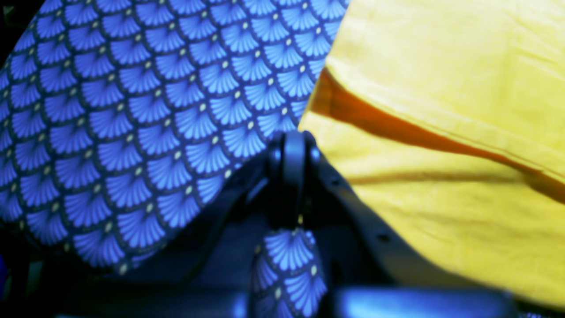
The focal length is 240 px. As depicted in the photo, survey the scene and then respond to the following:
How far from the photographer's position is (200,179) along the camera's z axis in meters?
0.170

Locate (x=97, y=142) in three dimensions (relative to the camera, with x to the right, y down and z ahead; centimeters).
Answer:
(-13.9, -1.4, 17.4)

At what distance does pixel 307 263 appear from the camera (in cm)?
15.7

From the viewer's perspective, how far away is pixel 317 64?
0.649 ft

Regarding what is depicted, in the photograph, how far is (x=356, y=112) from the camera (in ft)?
0.599

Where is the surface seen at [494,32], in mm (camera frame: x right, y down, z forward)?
(178, -112, 203)

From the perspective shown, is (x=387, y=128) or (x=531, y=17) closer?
(x=387, y=128)

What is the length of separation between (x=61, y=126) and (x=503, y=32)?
14.48 inches

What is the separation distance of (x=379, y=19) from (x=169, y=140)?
7.89 inches

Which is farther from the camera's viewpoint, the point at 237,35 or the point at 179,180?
the point at 237,35

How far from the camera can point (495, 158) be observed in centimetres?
17.4

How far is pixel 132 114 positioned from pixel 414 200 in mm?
216

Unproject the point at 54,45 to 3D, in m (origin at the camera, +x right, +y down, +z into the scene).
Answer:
(-0.195, -0.097, 0.197)

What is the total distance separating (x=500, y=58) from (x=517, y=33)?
34 millimetres

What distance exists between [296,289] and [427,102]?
167 mm

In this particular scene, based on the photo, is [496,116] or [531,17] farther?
[531,17]

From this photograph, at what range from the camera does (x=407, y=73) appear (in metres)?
0.193

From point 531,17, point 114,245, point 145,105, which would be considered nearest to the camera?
point 114,245

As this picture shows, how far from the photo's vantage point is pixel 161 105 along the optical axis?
183mm

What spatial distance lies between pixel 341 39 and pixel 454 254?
0.597 feet

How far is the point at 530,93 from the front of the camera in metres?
0.189

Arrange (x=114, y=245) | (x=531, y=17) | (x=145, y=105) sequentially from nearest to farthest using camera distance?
(x=114, y=245) < (x=145, y=105) < (x=531, y=17)

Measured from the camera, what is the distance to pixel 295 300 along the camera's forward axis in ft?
0.490
